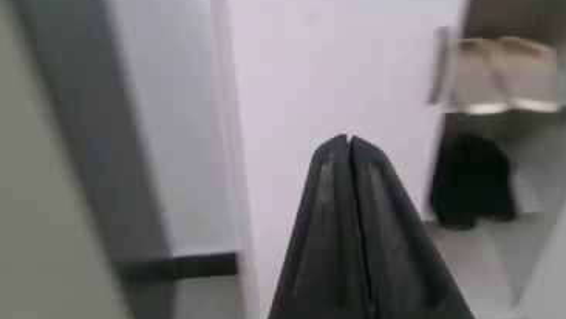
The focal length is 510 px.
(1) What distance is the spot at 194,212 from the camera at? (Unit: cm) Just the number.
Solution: 100.7
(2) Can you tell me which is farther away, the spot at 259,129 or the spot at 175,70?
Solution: spot at 175,70
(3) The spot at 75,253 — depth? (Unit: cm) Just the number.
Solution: 67.8
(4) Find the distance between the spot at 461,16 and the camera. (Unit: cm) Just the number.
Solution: 51.6
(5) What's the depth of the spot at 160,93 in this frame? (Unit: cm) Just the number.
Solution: 84.1
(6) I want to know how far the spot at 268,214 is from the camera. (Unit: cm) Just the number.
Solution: 66.7
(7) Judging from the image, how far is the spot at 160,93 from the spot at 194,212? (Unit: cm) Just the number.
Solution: 27.2
